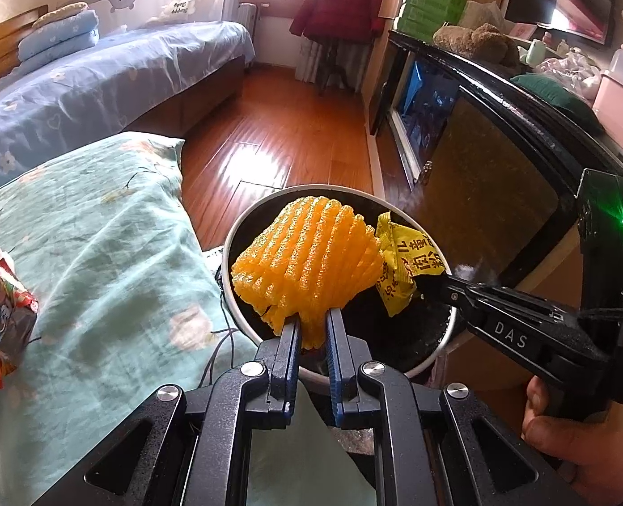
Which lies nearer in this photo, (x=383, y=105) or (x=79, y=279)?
(x=79, y=279)

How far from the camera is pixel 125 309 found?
132 mm

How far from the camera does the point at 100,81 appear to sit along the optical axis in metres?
0.426

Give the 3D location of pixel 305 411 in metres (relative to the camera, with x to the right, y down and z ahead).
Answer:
(-0.003, 0.083, 0.128)

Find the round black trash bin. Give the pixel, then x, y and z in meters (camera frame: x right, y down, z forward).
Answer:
[252, 226], at (-0.051, -0.023, 0.235)

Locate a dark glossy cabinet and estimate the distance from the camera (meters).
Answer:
(502, 168), 0.289 meters

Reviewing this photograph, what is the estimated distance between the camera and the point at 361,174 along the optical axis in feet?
3.820

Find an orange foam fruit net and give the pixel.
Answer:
(308,262)

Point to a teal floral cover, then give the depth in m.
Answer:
[100, 244], 0.149 m

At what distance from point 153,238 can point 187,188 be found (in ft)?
2.736

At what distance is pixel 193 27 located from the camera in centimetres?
85.0

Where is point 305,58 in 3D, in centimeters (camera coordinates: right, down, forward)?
(-4.9, -157.2, 183.3)

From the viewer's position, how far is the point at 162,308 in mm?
139

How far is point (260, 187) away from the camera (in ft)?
3.219

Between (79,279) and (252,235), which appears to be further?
(252,235)

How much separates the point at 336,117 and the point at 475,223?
1.450 metres

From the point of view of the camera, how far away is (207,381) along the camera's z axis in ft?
0.391

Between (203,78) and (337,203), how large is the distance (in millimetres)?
1168

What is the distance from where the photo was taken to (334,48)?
1713 millimetres

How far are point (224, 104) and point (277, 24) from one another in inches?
44.13

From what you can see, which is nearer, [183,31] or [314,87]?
[183,31]
